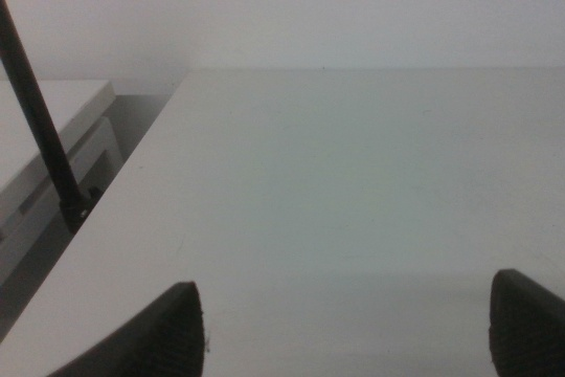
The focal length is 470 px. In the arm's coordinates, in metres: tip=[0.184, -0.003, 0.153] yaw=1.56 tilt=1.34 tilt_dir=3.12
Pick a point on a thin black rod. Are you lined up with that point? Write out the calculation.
Thin black rod: at (43, 125)
Going straight down, the gripper lands: below the picture
Offset right in the picture ≈ -0.242 m
Offset up in the picture ≈ 0.279 m
Picture right, in the arm's axes = (cos(yaw), sin(yaw)) = (cos(1.56), sin(1.56)) = (0.011, 1.000)
Picture up, in the arm's axes = (-sin(yaw), cos(yaw)) = (-1.000, 0.011)
Move = offset right · picture right + offset up · picture up = -0.242 · (0.011, 1.000) + 0.279 · (-1.000, 0.011) = (-0.282, -0.239) m
Goal = tip + move = (0.184, -0.003) + (-0.282, -0.239) = (-0.098, -0.242) m
Distance to move = √((-0.282)² + (-0.239)²) = 0.370 m
Lined up (within 0.02 m)? 0.370 ≥ 0.02, so no
